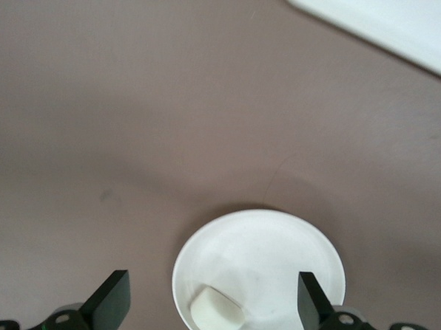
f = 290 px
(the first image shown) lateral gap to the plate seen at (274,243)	right by 5.9 centimetres
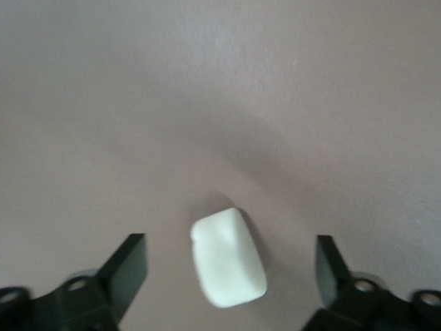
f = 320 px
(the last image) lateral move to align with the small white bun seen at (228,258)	left by 0.4 centimetres
